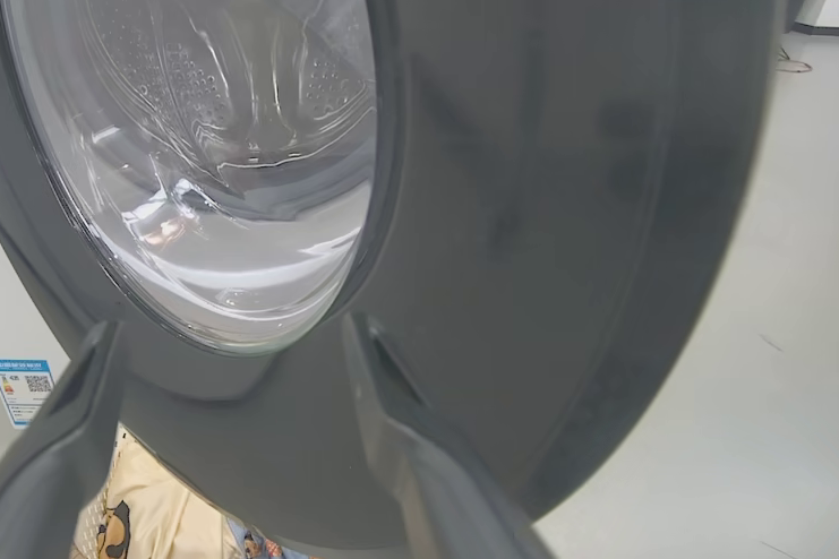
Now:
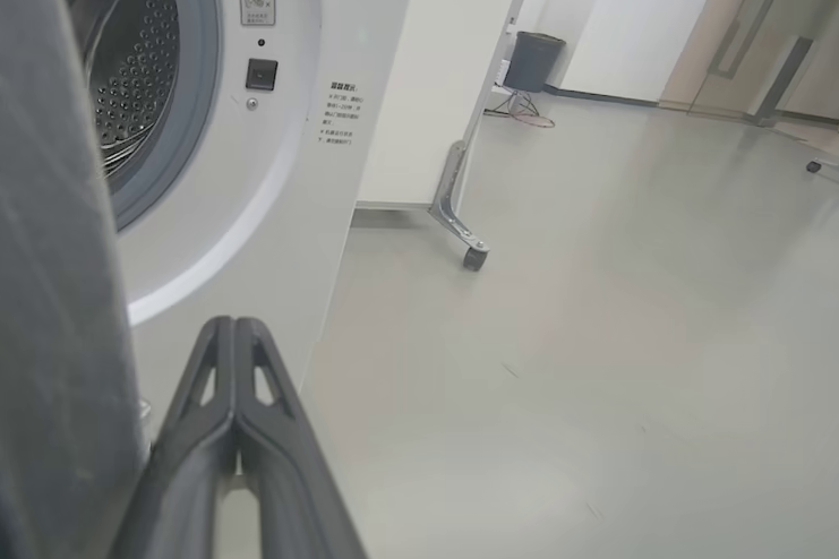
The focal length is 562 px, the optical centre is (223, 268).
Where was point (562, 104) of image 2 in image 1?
[820, 44]
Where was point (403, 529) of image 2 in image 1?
[653, 500]
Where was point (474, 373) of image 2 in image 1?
[729, 347]
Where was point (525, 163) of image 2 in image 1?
[778, 116]
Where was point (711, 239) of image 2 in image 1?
out of view
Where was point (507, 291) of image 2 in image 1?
[765, 259]
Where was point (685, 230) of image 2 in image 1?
out of view
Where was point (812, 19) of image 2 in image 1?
out of view
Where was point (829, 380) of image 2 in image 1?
out of view
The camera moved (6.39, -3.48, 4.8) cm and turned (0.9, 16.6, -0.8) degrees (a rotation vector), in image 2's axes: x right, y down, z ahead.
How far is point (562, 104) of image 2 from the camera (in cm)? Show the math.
Same point in image 1: (820, 44)
Lens distortion: too large to triangulate
Estimated depth ≈ 294.2 cm
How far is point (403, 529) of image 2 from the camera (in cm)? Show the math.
Same point in image 1: (653, 500)
Lens distortion: too large to triangulate
Estimated depth ≈ 63.6 cm
